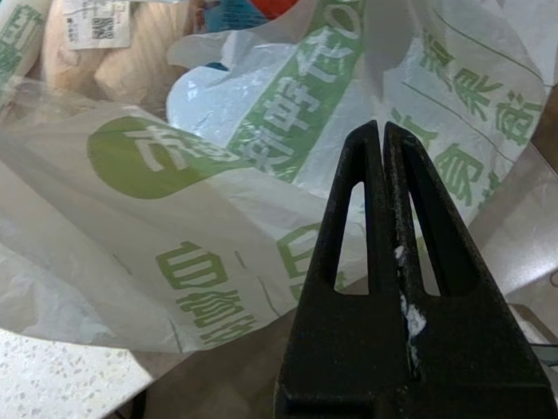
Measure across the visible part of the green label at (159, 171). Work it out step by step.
Actual size ≈ 2.5 cm
Endpoints: (149, 198), (177, 129)
Size in pixels = √((177 − 149)² + (198 − 129)²) = 74 px
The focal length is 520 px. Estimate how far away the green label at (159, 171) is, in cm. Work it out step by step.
Distance = focal length × actual size / size in pixels = 520 × 2.5 / 74 = 17.6 cm
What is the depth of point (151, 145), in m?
0.17
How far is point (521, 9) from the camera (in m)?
0.26
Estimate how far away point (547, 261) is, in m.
1.14
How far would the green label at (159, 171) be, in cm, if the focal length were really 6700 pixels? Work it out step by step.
Distance = focal length × actual size / size in pixels = 6700 × 2.5 / 74 = 226.4 cm
